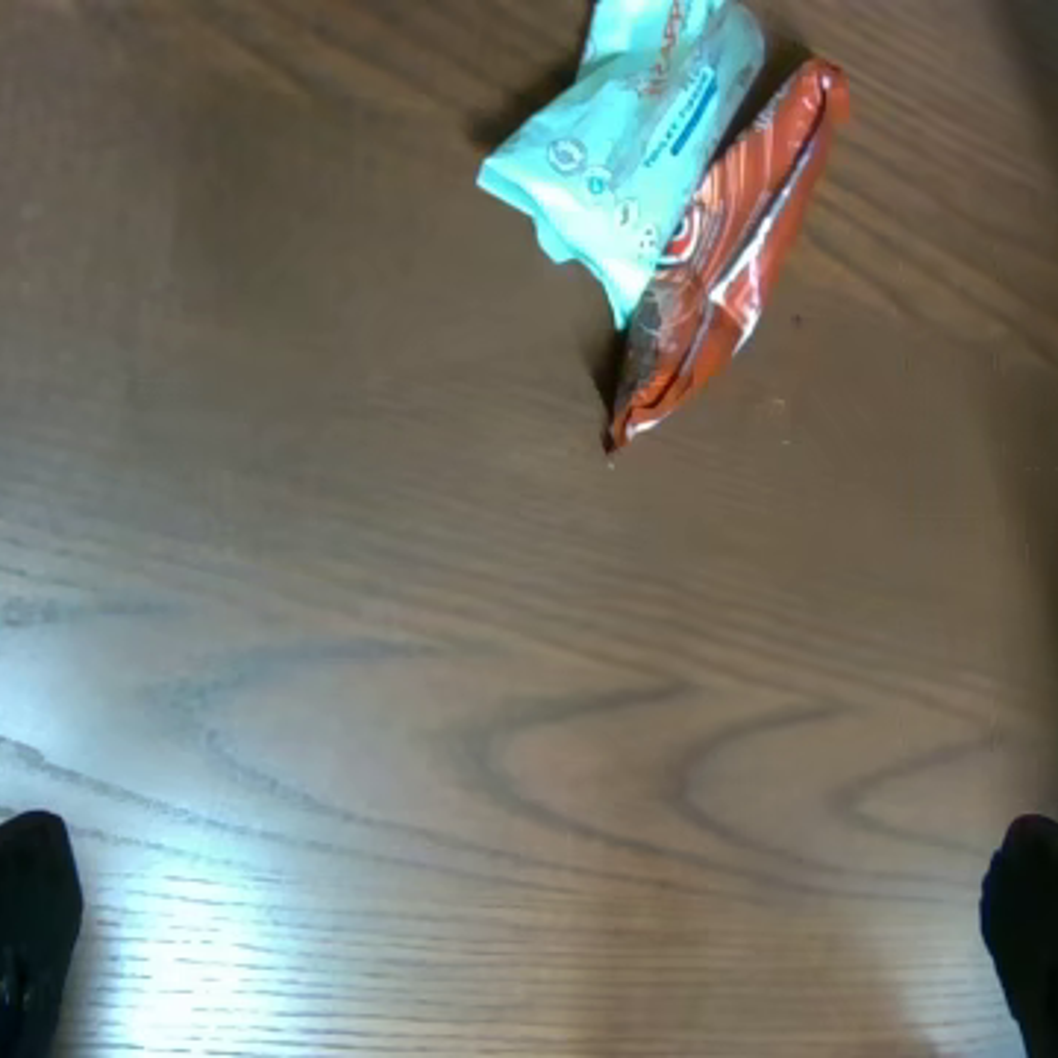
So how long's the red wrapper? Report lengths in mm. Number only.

151

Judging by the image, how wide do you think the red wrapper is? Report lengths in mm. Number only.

42

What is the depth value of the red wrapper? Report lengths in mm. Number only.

366

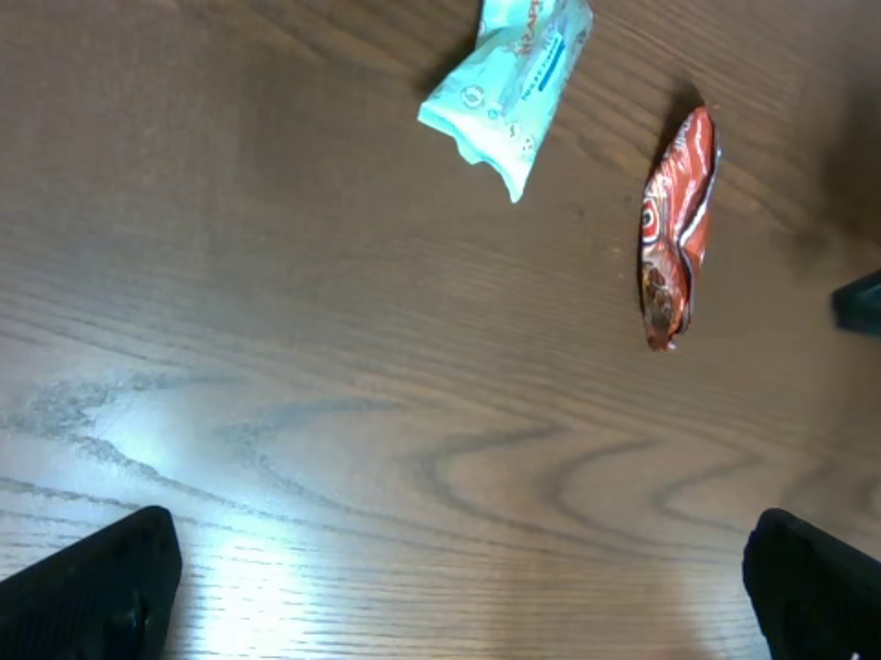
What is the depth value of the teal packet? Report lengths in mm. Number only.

334

